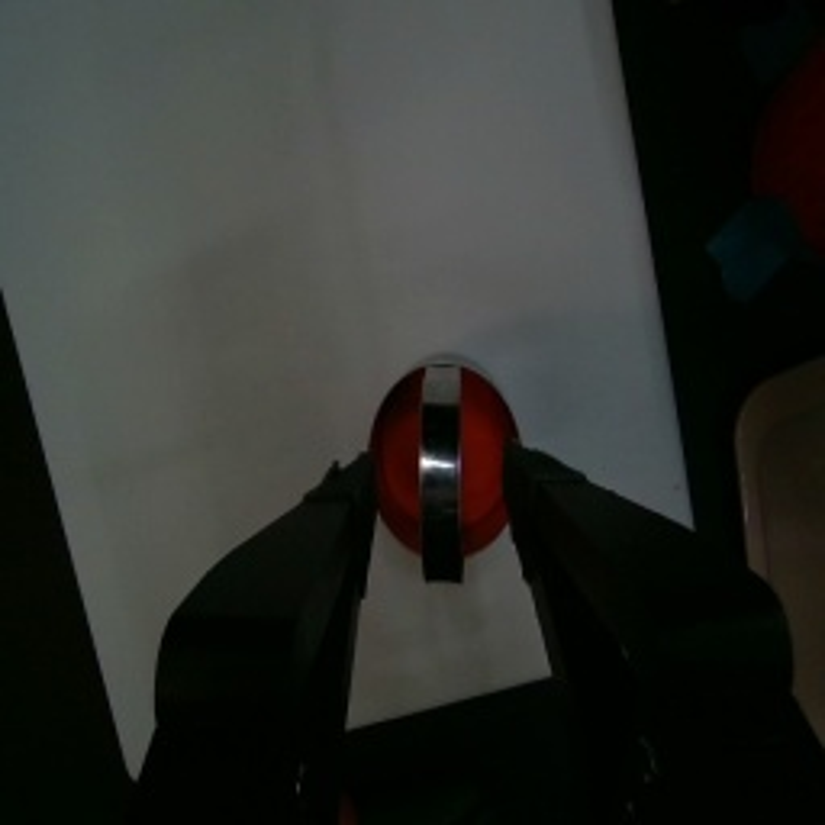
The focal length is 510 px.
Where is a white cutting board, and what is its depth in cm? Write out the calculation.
Position in the image: (230, 227)
Endpoints: (33, 392), (654, 291)
Apparent size = sqrt((654 - 33)^2 + (392 - 291)^2) = 629 px
Real size ≈ 24.4 cm
Depth = focal length * real size / apparent size = 510 * 24.4 / 629 = 19.8 cm
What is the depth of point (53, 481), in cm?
20.9
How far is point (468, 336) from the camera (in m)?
0.185
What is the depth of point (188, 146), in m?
0.186
